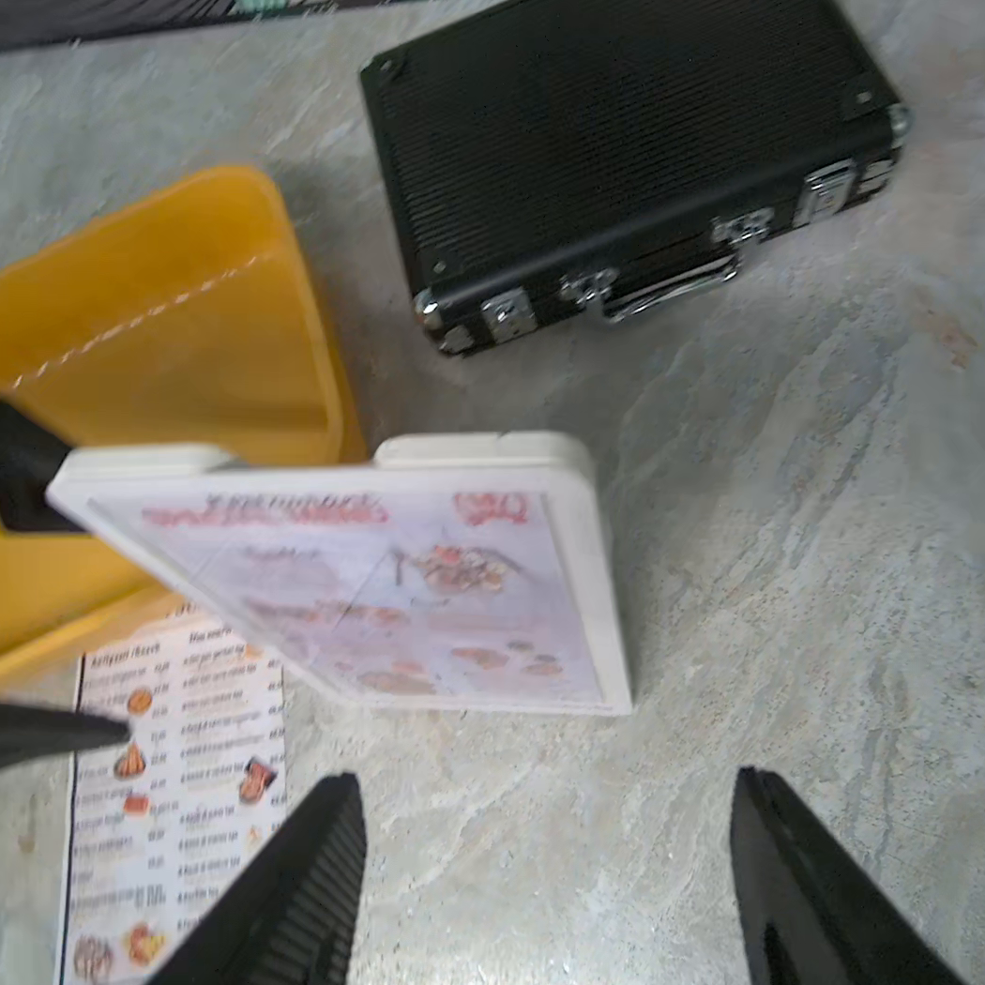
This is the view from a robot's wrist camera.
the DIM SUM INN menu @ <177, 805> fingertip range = 0.359 m
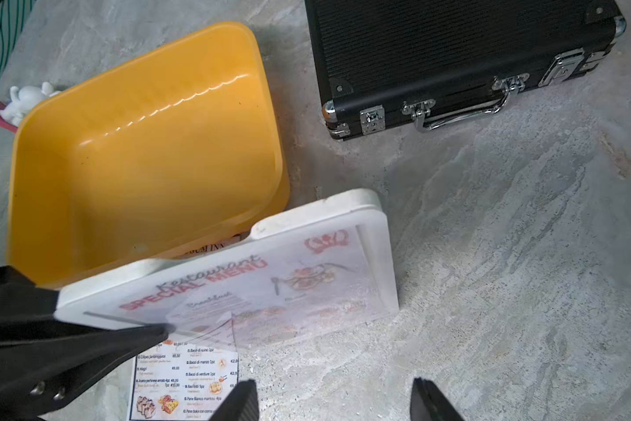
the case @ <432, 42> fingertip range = 0.339 m
